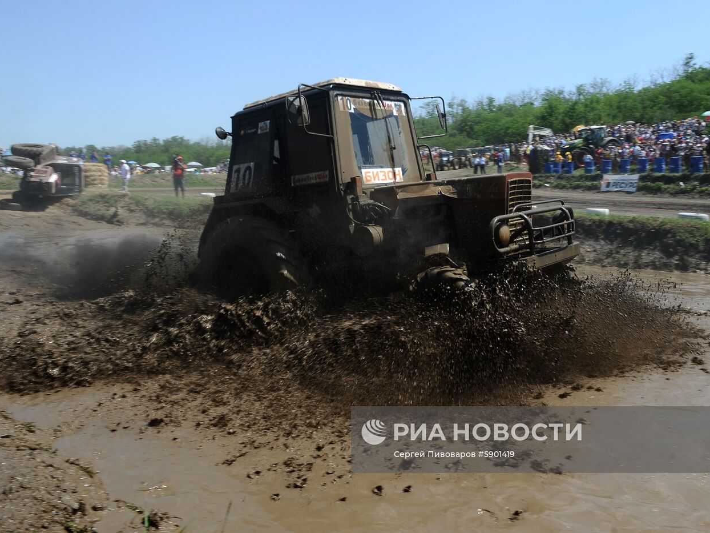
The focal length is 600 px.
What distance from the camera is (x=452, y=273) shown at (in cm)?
494

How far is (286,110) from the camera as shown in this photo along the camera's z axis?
5336 millimetres

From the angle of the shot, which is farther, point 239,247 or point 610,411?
point 239,247

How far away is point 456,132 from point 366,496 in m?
47.3

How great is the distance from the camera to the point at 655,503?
3.22m

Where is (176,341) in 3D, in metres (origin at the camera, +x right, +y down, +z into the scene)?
(-1.71, 0.72, 5.70)

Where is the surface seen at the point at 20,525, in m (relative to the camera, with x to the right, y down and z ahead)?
(-1.61, 1.25, 2.87)

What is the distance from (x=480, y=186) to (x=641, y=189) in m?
17.8

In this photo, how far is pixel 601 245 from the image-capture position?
485 inches

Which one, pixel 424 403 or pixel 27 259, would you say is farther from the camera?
pixel 27 259

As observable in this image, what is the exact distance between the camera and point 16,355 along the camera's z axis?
5681 mm

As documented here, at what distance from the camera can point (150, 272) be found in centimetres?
753

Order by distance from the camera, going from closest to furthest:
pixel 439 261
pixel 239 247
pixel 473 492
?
pixel 473 492 → pixel 439 261 → pixel 239 247

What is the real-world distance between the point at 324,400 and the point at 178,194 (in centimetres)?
2072

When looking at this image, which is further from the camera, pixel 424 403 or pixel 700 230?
pixel 700 230

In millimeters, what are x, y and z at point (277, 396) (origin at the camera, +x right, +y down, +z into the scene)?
(-621, 1033, 4758)

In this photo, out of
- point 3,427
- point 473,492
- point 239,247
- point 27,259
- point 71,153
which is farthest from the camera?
point 71,153

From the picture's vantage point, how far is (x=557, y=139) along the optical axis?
3430 cm

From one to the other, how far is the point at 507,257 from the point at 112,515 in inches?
144

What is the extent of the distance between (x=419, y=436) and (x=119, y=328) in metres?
3.68

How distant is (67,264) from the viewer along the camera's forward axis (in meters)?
10.6

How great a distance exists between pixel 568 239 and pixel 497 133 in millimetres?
40990

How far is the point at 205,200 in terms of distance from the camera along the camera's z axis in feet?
63.9
